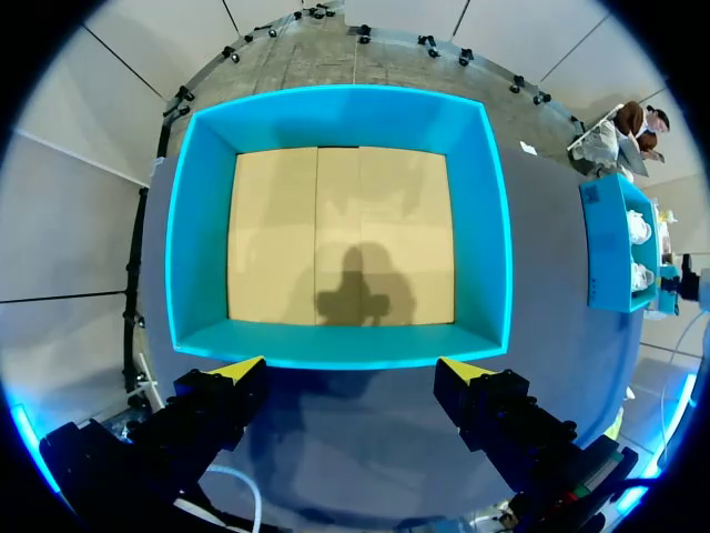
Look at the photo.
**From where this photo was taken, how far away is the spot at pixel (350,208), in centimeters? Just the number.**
33.8

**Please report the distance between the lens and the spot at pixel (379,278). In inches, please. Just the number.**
13.3

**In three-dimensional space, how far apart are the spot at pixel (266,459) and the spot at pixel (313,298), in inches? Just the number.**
14.2

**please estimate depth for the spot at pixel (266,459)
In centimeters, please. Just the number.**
33.9

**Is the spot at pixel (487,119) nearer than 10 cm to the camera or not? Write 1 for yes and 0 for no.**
0

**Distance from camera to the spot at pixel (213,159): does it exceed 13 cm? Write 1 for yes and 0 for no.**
1

